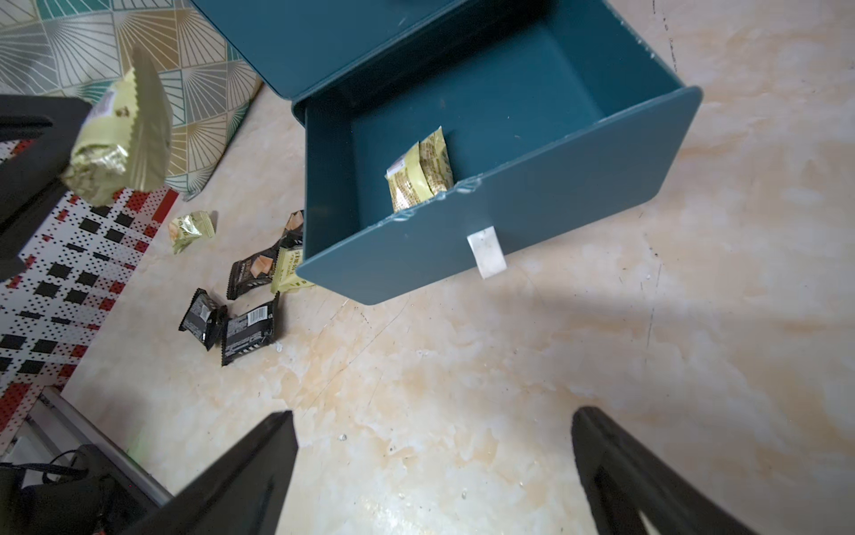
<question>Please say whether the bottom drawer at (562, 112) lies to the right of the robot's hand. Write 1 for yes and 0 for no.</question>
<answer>1</answer>
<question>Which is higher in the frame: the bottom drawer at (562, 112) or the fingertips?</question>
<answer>the bottom drawer at (562, 112)</answer>
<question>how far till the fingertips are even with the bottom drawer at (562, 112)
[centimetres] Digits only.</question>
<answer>16</answer>
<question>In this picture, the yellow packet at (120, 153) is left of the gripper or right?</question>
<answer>left</answer>
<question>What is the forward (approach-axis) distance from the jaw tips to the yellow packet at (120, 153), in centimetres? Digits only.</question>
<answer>6</answer>
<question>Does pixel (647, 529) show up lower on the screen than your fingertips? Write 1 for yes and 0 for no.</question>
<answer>1</answer>
